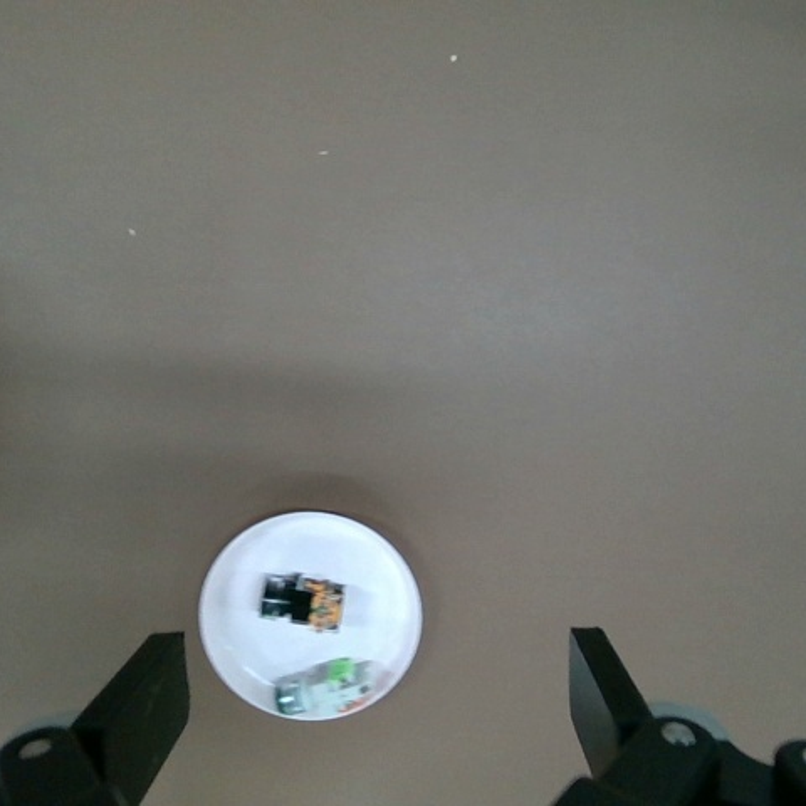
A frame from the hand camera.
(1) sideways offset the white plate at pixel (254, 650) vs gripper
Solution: 13.0 cm left
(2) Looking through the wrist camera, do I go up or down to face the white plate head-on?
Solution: down
